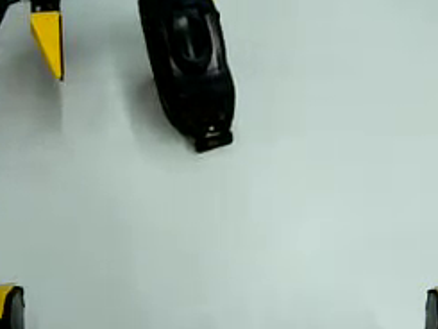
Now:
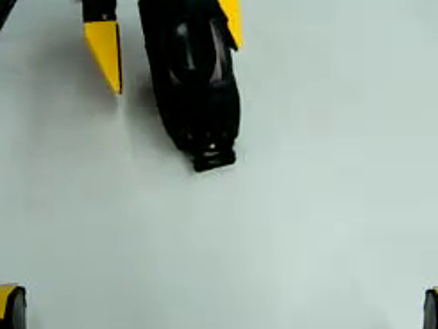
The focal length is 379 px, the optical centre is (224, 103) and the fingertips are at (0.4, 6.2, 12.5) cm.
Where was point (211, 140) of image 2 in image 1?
[210, 123]
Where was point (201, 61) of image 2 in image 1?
[199, 53]
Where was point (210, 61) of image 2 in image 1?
[207, 52]
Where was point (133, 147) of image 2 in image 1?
[135, 136]
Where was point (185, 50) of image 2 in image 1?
[186, 43]
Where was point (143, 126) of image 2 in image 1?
[143, 116]
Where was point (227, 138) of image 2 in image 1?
[224, 121]
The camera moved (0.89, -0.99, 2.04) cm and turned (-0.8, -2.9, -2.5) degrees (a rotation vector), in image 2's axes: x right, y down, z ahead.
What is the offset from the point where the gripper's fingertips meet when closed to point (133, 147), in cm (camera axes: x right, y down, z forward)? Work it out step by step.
Match in image 1: (135, 136)
Lens distortion: small
With the camera's turn undone = (135, 136) rotated by (0.8, 2.9, 2.5) degrees = (154, 127)
Shift in x = 154 - 133 = 21 px
Pixels from centre = 154 - 224 = -70 px
Depth = (focal length * move right - pixels from centre * move ahead) / shift = (379 * 0.89 - (-70) * 2.04) / 21 = (337.31 - (-142.8)) / 21 = 480.11 / 21 = 22.9 cm
Right of the camera: about -5.7 cm
Down from the camera: about 2.8 cm
Offset = (right, down, depth) - fingertips = (-5.7, 2.8, 22.9) - (0.4, 6.2, 12.5) = (-6.1, -3.4, 10.4) cm
Between the fingers? no
